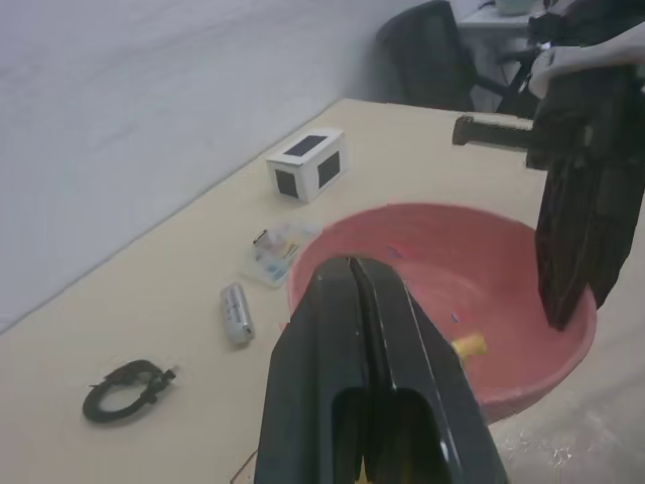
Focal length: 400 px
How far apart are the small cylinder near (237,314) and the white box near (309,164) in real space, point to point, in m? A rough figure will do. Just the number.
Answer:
0.24
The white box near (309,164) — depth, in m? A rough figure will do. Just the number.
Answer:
0.53
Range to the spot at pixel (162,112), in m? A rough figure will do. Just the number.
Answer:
0.59
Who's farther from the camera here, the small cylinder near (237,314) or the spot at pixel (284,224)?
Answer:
spot at pixel (284,224)
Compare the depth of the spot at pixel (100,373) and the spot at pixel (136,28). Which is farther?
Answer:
spot at pixel (136,28)
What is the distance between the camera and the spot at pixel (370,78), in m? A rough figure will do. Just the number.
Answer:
0.92
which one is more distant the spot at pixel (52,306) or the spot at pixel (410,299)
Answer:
spot at pixel (52,306)
